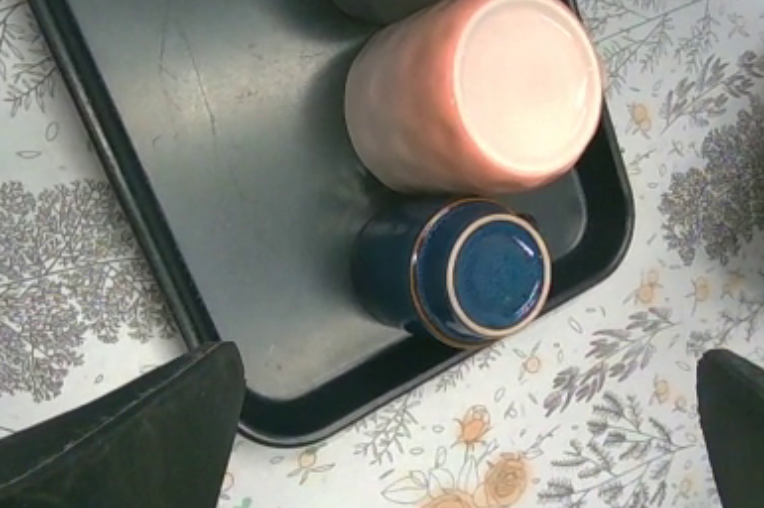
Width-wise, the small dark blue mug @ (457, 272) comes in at 2.4 in.
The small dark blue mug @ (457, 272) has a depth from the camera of 12.1 in.
